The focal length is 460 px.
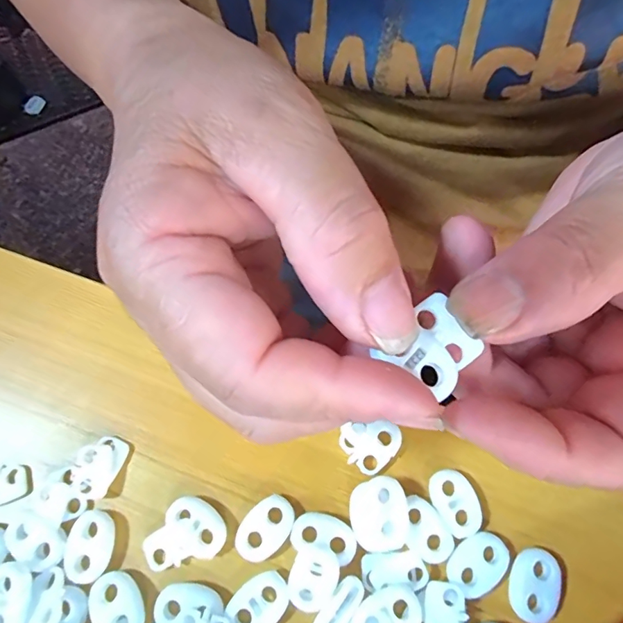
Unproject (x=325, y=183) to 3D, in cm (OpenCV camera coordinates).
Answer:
(0.3, -2.6, 9.3)

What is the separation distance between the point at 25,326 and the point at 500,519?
199mm

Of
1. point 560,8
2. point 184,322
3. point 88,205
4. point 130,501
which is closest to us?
point 184,322

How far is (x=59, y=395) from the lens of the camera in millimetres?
180

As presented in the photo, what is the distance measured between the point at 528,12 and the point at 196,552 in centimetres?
20.6

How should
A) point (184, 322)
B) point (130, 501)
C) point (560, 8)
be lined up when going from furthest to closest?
point (130, 501) → point (560, 8) → point (184, 322)

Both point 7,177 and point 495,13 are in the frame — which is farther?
point 7,177

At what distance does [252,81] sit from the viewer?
0.104 meters

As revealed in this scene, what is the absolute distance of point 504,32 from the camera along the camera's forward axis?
0.149 metres

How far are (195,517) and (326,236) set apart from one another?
0.116m

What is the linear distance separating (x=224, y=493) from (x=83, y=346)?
0.083 meters

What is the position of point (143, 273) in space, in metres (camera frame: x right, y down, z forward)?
(-0.034, -0.008, 0.093)

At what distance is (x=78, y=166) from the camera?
33.44 inches

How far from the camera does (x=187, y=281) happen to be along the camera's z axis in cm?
9.2

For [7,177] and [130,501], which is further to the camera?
[7,177]

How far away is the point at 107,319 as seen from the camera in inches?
7.46

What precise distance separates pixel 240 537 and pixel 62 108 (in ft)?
1.709

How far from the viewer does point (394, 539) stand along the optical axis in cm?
14.8

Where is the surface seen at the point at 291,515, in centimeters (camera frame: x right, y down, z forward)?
(-0.7, 7.1, 15.8)

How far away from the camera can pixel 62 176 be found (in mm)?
847

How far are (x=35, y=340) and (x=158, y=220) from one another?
129 mm

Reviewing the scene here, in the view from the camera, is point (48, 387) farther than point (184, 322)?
Yes

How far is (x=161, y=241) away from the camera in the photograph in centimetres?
9.4
